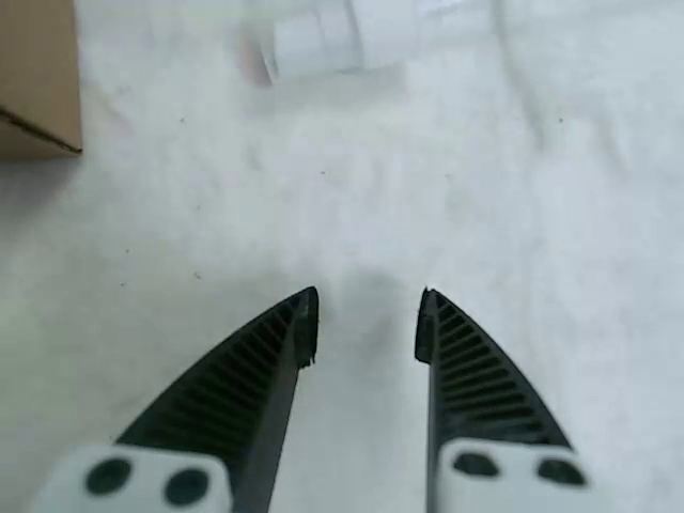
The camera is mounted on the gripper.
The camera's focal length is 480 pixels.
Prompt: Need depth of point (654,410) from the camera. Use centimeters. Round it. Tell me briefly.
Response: Point (654,410) sits 18 centimeters from the camera.

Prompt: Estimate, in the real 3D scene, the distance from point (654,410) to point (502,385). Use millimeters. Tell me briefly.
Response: Point (654,410) and point (502,385) are 118 millimeters apart.

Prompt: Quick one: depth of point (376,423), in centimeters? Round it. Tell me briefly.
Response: From the viewpoint of this photo, point (376,423) is 17 centimeters away.

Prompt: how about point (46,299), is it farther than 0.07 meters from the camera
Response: yes

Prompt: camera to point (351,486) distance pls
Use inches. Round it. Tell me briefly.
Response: From the viewpoint of this photo, point (351,486) is 7 inches away.

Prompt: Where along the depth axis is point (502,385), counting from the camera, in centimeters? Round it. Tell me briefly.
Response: Along the camera's viewing axis, point (502,385) is 10 centimeters out.

